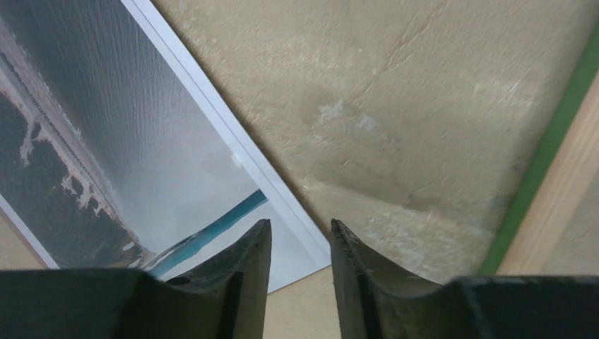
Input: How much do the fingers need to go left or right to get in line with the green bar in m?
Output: 0.103 m to the right
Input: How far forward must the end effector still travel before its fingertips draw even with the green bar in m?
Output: About 0.008 m
